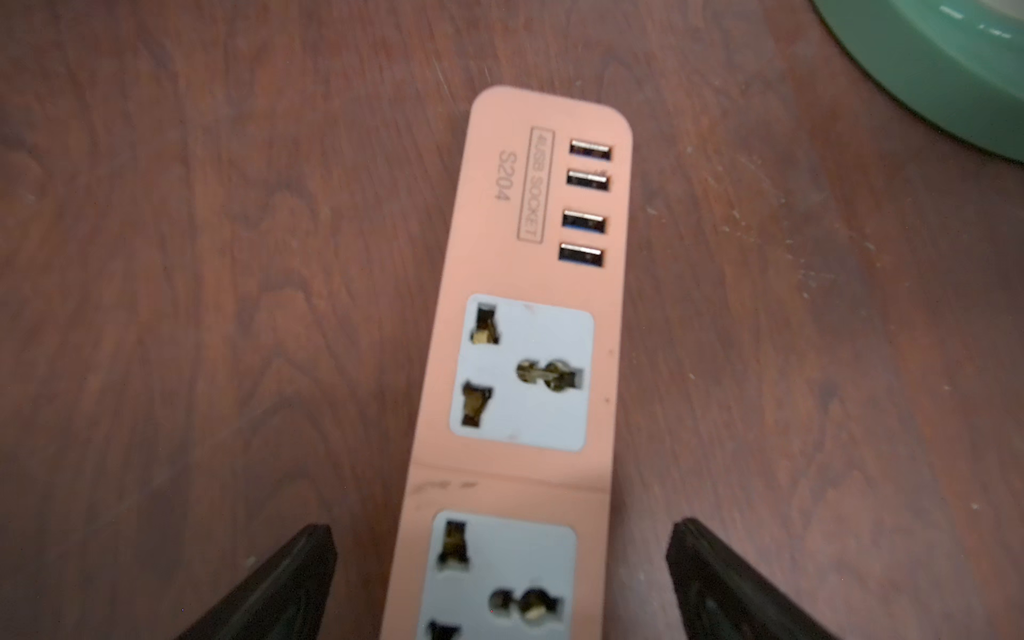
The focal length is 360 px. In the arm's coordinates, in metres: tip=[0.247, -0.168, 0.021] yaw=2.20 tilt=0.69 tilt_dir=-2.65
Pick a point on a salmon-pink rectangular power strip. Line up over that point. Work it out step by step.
Salmon-pink rectangular power strip: pixel (503, 527)
Where the gripper would land: (506, 528)
Gap right in the image ≈ -0.003 m
Gap up in the image ≈ 0.005 m
Image right, in the arm's axes = (cos(yaw), sin(yaw)) = (cos(2.20), sin(2.20)) = (-0.589, 0.808)
Image up, in the arm's axes = (-sin(yaw), cos(yaw)) = (-0.808, -0.589)
Move = gap right * image right + gap up * image up = -0.003 * (-0.589, 0.808) + 0.005 * (-0.808, -0.589) = (-0.002, -0.005) m
New position = tip + move = (0.247, -0.168) + (-0.002, -0.005) = (0.245, -0.173) m
Length of the move = sqrt((-0.002)^2 + (-0.005)^2) = 0.005 m
Lined up before the move (within 0.02 m)? 0.005 < 0.02, so yes
